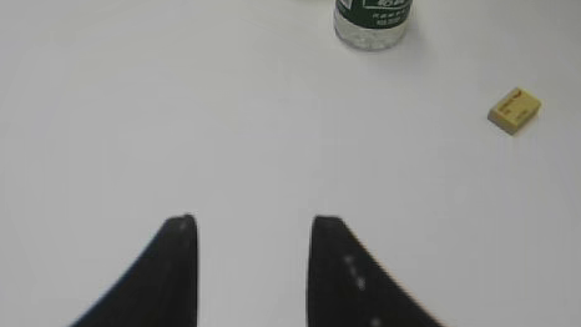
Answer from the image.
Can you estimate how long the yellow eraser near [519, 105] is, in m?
Looks like 0.033 metres.

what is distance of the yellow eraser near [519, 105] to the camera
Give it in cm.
Maybe 43.8 centimetres.

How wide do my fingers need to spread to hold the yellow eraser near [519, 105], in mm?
22 millimetres, roughly.

